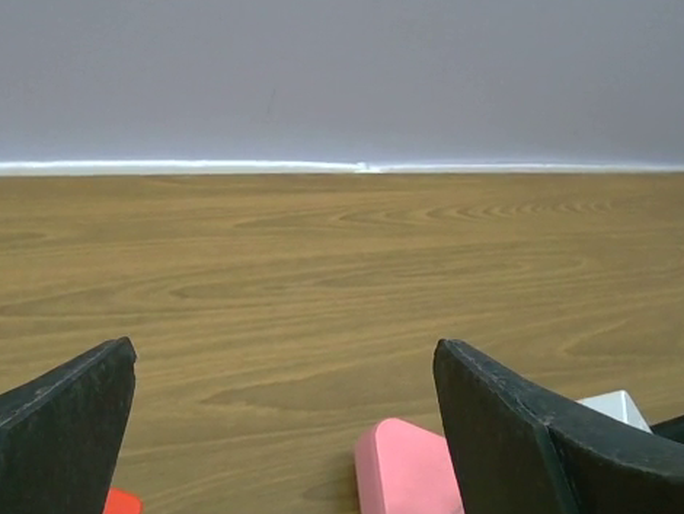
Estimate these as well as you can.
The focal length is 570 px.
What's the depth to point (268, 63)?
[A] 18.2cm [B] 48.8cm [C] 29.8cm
[B] 48.8cm
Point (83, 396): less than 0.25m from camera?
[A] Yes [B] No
[A] Yes
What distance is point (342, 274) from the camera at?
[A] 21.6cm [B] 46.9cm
[B] 46.9cm
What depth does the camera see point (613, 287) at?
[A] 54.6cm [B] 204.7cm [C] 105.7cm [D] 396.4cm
[A] 54.6cm
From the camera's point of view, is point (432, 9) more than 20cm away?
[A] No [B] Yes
[B] Yes
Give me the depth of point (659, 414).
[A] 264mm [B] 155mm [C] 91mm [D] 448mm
[D] 448mm
